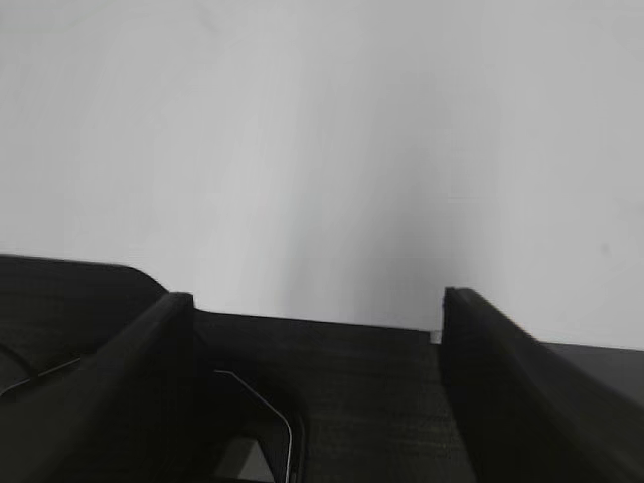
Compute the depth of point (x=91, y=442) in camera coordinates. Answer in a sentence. Looking through the camera, point (x=91, y=442) is about 2.7 inches away.
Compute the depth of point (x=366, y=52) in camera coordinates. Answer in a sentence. Looking through the camera, point (x=366, y=52) is about 13.3 inches away.
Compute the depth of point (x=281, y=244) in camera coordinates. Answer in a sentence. Looking through the camera, point (x=281, y=244) is about 12.4 inches away.
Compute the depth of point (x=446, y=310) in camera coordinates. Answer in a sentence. Looking through the camera, point (x=446, y=310) is about 4.6 inches away.
